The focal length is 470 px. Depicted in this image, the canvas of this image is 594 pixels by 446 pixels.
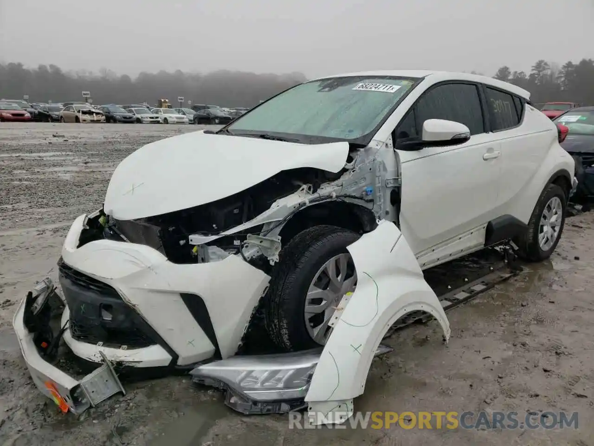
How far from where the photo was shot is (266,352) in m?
2.75

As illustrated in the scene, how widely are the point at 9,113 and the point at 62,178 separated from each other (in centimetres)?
2388

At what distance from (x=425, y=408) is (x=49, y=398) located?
1.92 meters

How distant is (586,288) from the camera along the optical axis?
4047 millimetres

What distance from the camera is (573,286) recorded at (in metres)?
4.08

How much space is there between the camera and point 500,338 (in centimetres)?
315

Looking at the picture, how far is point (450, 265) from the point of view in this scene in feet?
14.7

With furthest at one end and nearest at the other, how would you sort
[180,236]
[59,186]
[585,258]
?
[59,186] → [585,258] → [180,236]

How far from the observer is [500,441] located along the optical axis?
2170 mm

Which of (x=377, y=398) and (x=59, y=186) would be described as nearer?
(x=377, y=398)

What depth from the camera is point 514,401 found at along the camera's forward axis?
8.08 feet

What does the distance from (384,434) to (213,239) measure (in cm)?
124

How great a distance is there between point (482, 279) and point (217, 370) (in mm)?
2797

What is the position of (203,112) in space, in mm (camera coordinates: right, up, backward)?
(-7053, 8389, -35500)

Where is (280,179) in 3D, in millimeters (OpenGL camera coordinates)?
(-96, 263, -2812)

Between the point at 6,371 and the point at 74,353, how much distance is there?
599mm

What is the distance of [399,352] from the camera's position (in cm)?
292

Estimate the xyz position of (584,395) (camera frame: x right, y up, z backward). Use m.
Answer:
(1.54, -0.93, -2.52)

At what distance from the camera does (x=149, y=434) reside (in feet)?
7.12

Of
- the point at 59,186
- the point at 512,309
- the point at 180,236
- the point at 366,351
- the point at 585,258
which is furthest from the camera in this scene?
the point at 59,186

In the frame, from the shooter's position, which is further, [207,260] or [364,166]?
[364,166]

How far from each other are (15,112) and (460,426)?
107 feet

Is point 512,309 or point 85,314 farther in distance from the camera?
point 512,309
